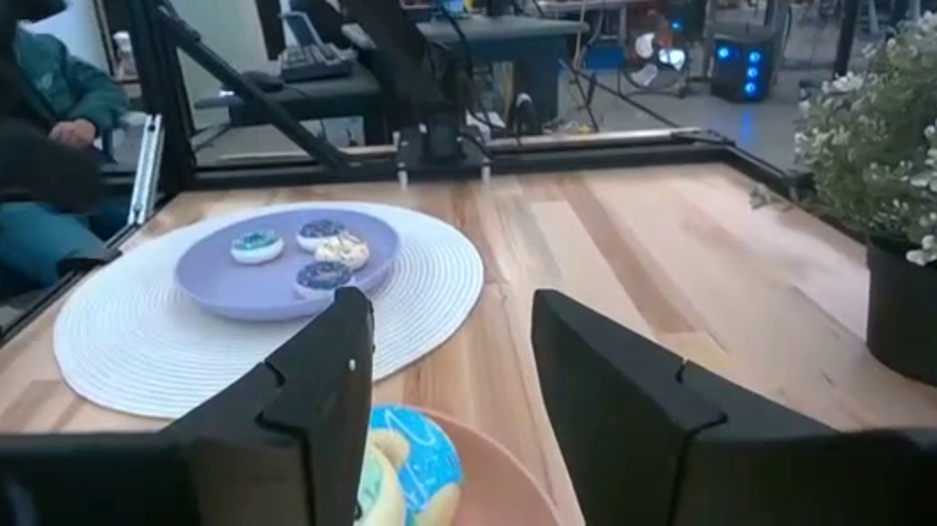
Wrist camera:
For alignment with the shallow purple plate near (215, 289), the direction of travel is left.
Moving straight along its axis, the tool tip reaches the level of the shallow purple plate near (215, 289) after 0.333 metres.
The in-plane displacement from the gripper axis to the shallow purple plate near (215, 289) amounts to 0.166 metres to the left and 0.174 metres down.
